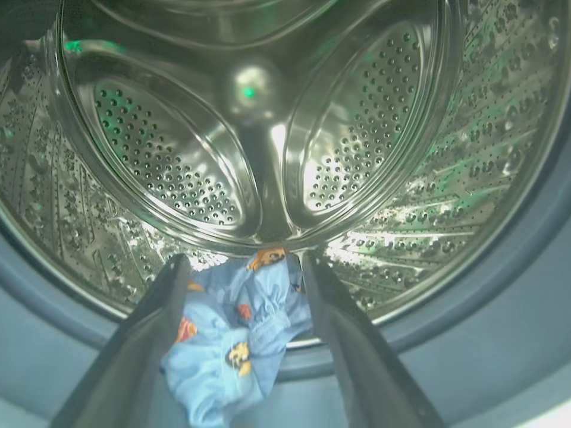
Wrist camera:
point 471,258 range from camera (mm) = 190
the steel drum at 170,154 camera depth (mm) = 398
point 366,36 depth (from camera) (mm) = 367
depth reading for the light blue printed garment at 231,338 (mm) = 173
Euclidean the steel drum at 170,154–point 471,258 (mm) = 363
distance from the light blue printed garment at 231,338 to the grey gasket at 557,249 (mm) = 175
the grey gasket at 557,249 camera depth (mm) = 147
